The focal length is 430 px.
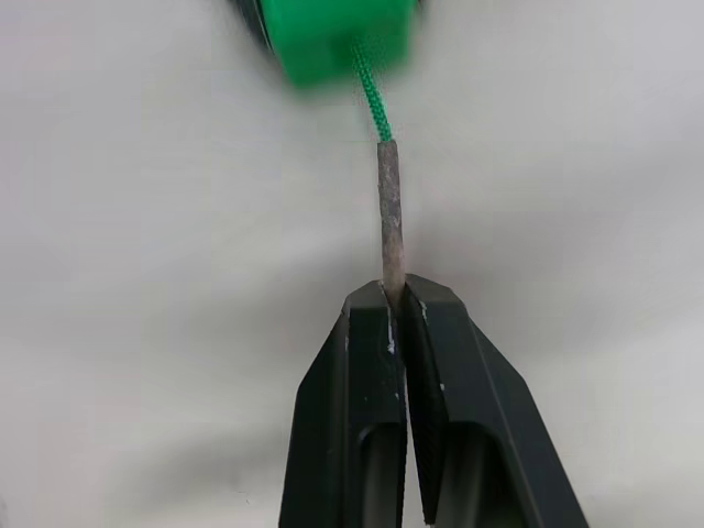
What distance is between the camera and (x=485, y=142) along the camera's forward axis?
0.328 ft

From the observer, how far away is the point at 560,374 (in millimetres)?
95

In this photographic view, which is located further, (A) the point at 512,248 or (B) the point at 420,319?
(A) the point at 512,248

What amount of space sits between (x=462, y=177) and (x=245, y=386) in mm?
67

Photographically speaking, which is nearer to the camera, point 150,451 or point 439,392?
point 439,392

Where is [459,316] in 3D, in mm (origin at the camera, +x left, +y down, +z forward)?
(-19, 10, 78)

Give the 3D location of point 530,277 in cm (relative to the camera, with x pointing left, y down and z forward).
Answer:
(-4.1, 0.4, 9.8)

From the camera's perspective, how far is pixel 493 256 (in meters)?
0.097

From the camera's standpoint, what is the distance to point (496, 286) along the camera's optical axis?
0.316 feet

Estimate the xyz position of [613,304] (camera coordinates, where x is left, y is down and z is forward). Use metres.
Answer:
(-0.060, 0.010, 0.098)

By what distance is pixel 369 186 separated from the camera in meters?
0.098

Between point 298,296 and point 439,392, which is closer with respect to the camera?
point 439,392

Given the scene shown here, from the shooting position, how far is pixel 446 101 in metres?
0.100

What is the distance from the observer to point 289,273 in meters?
0.096

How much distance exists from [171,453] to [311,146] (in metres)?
0.074

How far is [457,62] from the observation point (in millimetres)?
101

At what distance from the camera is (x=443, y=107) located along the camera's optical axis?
100mm

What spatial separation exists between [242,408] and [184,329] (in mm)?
22

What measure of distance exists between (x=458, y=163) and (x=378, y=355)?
53mm

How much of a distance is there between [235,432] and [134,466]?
2.4 centimetres

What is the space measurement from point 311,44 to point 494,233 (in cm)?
5.7
